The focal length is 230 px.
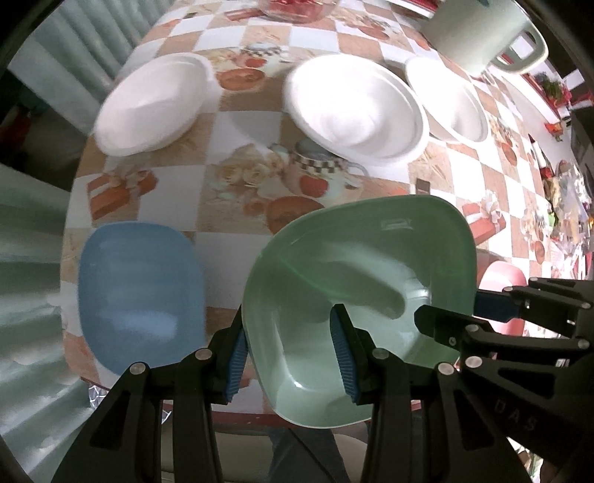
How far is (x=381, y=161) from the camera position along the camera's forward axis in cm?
20.0

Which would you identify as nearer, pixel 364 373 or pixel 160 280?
pixel 364 373

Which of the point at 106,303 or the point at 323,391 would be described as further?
the point at 106,303

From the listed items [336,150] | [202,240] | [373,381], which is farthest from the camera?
[202,240]

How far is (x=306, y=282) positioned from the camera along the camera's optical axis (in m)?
0.122

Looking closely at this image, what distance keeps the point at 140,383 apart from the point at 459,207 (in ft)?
1.182

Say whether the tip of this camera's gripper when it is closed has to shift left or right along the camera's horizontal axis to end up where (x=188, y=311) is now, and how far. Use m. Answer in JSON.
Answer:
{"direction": "left", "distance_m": 0.105}

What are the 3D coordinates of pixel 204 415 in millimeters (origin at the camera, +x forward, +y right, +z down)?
(48, -24, 45)

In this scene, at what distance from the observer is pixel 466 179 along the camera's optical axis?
254mm

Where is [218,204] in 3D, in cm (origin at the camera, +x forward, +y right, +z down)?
(22.7, -7.8, -5.0)

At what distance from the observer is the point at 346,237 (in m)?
0.116

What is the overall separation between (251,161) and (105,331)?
26.9 cm

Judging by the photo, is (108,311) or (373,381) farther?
(108,311)

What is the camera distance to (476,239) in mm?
250

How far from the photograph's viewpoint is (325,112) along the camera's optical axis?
0.226 meters

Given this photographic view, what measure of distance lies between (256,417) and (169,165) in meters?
0.309

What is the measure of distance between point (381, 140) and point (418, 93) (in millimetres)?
105

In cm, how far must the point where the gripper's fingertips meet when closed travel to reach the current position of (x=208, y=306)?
12.5

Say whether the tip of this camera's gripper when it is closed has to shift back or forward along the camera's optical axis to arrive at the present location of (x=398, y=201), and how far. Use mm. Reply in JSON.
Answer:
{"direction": "back", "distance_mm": 24}

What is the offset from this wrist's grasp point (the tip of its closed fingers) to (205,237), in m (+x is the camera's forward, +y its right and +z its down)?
(0.093, -0.090, -0.050)

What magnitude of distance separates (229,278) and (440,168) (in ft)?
0.994

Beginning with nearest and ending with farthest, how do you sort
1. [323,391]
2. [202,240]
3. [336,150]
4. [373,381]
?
[373,381] < [323,391] < [336,150] < [202,240]

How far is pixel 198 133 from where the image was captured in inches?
9.03

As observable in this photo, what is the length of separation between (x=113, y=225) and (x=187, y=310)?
0.140 m

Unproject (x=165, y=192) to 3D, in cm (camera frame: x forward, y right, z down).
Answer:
(22.2, -14.3, -6.8)

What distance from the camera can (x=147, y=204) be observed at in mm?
219

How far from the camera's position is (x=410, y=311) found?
0.461 feet
